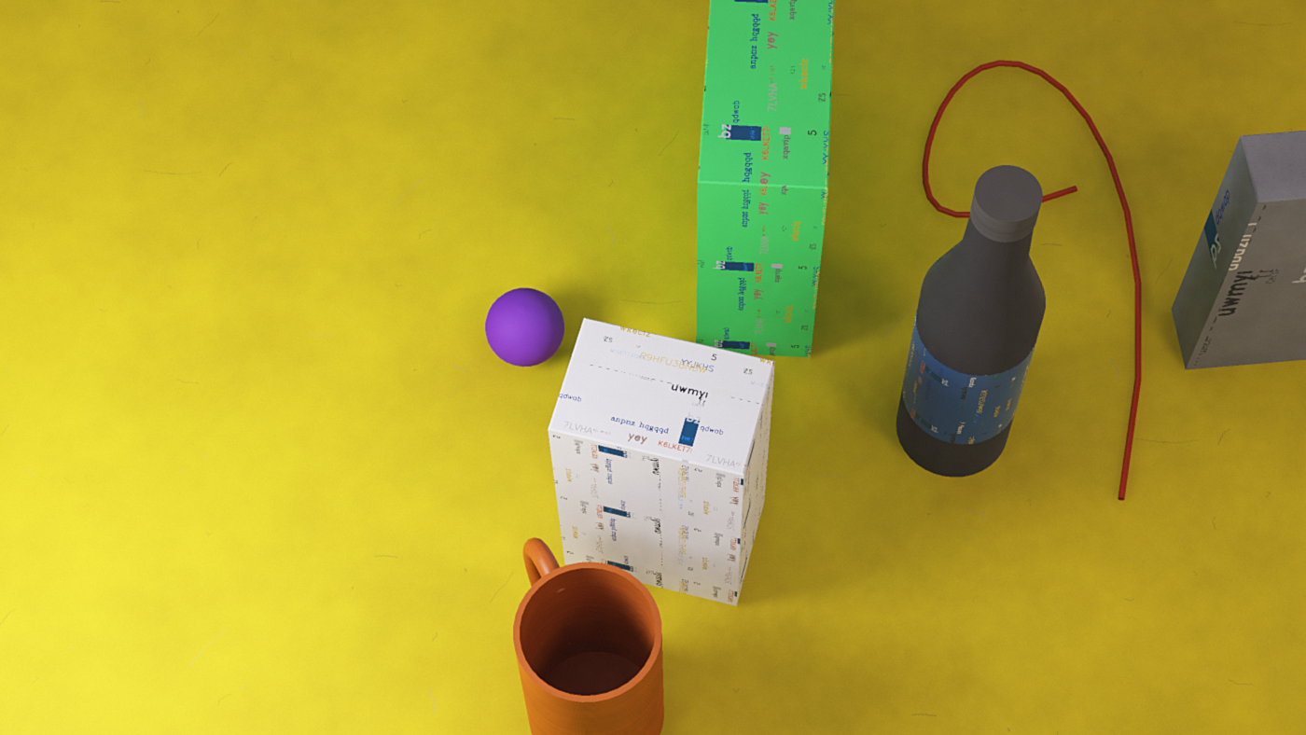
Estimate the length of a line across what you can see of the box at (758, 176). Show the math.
Real size ≈ 6.2 cm
Edge pixels: (698, 174), (827, 179)
Size in pixels = √((827 − 698)² + (179 − 174)²) = 129 px
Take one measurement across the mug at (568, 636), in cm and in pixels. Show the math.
Real size ≈ 7.1 cm
Edge pixels: (513, 636), (661, 636)
Size in pixels = 661 − 513 = 148 px
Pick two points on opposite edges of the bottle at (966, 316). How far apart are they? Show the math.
Real size ≈ 5.8 cm
Edge pixels: (918, 303), (1037, 337)
Size in pixels = √((1037 − 918)² + (337 − 303)²) = 124 px
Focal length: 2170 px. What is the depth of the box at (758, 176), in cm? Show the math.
Depth = focal length × real size ÷ size in pixels = 2170 × 6.2 ÷ 129 = 104.3 cm
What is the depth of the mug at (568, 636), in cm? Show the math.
Depth = focal length × real size ÷ size in pixels = 2170 × 7.1 ÷ 148 = 104.1 cm
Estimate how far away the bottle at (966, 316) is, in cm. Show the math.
Depth = focal length × real size ÷ size in pixels = 2170 × 5.8 ÷ 124 = 101.5 cm
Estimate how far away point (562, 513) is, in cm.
107.0
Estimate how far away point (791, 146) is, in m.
1.046
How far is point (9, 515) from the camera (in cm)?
114.6
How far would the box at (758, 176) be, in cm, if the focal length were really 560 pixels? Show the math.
Depth = focal length × real size ÷ size in pixels = 560 × 6.2 ÷ 129 = 26.9 cm
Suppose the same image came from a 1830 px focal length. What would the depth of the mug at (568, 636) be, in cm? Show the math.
Depth = focal length × real size ÷ size in pixels = 1830 × 7.1 ÷ 148 = 87.8 cm
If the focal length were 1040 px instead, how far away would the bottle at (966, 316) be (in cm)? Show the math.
Depth = focal length × real size ÷ size in pixels = 1040 × 5.8 ÷ 124 = 48.6 cm
